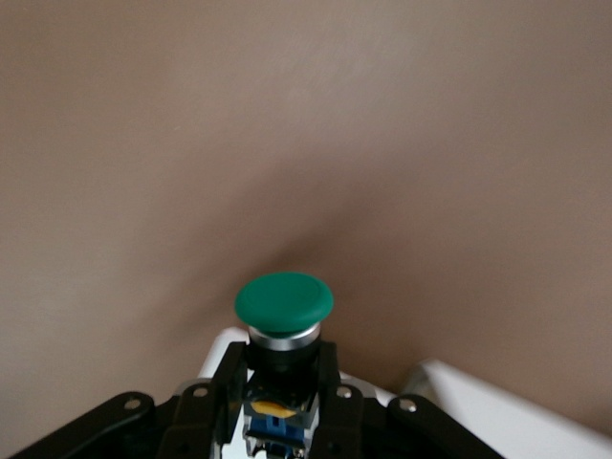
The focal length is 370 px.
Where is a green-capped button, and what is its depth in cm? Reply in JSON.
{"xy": [279, 301], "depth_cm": 14.3}
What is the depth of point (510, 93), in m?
0.319
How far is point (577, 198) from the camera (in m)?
0.340
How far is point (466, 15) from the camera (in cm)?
30.5
